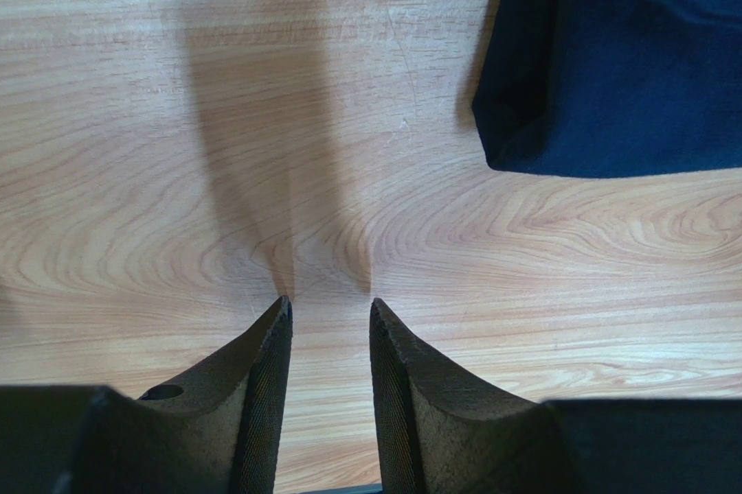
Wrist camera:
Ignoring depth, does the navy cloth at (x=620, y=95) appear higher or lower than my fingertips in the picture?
higher
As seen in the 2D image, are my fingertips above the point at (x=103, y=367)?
yes
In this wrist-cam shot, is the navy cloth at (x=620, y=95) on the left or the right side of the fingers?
right
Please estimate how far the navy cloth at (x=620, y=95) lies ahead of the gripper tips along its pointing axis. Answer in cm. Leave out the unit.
0.8
